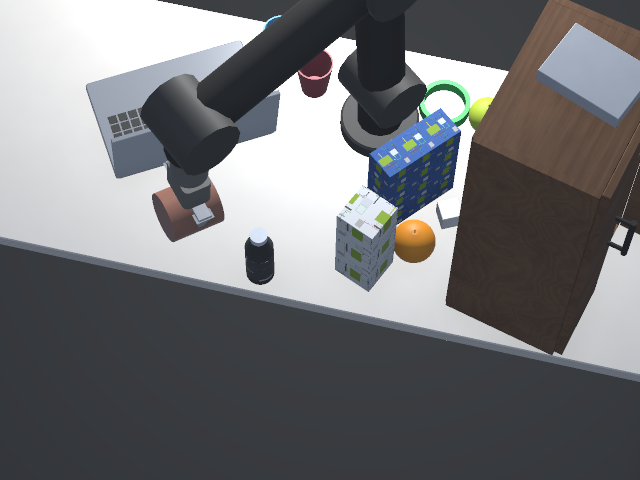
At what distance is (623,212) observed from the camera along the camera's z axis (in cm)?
338.2

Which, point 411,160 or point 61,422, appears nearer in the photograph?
point 411,160

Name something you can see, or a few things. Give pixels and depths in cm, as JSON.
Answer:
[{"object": "box", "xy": [416, 164], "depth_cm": 320.3}, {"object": "cup", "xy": [316, 75], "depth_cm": 349.7}]

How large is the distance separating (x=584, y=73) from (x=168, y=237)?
80.7cm

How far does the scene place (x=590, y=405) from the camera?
13.118ft

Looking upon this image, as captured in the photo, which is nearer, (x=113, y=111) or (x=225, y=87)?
(x=225, y=87)

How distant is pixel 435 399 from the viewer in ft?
13.13

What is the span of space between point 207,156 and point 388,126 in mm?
484

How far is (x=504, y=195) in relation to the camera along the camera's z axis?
9.401 ft

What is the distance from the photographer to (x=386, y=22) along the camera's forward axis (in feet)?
10.02

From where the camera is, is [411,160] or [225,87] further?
[411,160]

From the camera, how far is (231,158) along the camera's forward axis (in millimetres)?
3424

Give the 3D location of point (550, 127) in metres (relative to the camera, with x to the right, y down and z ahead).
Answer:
(0.340, -0.166, 2.788)

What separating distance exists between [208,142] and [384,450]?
48.33 inches

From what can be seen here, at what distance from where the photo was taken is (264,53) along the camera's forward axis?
293.7 centimetres

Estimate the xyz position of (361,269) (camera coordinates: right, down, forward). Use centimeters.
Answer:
(7.1, 5.1, 324.9)

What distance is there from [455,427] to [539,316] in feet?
2.84

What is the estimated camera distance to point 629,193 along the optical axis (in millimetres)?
3268
